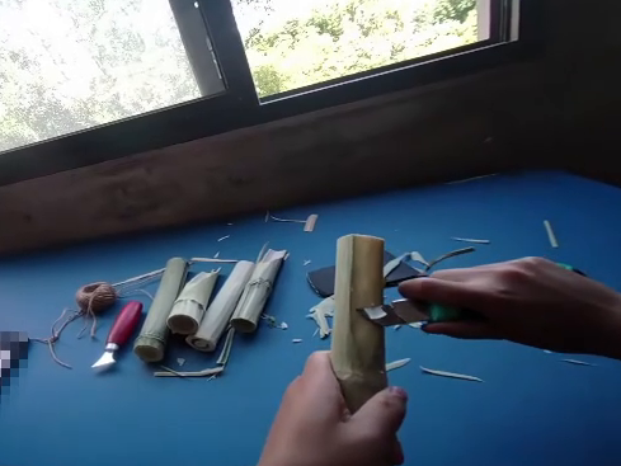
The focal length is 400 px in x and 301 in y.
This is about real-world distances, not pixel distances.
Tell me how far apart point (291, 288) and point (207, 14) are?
1.978 ft

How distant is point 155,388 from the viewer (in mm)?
389

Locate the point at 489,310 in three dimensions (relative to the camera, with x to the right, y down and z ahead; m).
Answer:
(0.099, 0.062, 0.309)

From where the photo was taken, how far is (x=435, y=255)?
0.60 metres

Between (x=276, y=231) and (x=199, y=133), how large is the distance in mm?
295

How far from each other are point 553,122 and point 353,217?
0.36 metres

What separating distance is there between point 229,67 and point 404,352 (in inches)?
24.96

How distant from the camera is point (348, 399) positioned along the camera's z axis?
26.4 cm

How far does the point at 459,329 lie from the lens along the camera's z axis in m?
0.31

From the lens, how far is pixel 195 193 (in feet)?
2.72

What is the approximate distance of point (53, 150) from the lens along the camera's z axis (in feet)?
2.31

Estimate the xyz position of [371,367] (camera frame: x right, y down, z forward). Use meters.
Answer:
(0.032, 0.107, 0.276)

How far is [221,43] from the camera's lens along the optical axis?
0.68 meters

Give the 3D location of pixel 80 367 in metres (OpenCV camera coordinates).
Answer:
(-0.261, 0.217, 0.419)

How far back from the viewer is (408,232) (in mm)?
675

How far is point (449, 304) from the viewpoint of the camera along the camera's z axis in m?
0.31
